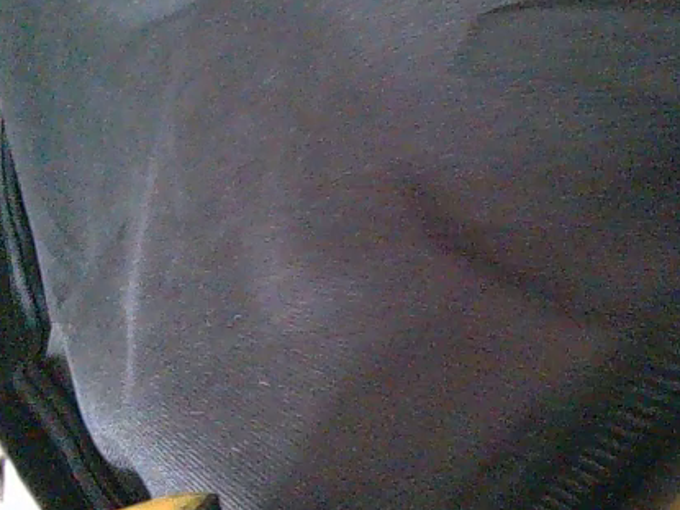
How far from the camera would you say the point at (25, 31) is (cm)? It's 22.5 centimetres away.
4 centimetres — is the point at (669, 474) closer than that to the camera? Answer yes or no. no
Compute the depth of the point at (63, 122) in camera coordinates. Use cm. 21.1 centimetres or so.
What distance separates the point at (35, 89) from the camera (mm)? The camera is 221 millimetres from the point at (35, 89).
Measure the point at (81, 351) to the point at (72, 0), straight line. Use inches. Looks like 4.4 inches.
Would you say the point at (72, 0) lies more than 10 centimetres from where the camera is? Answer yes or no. yes
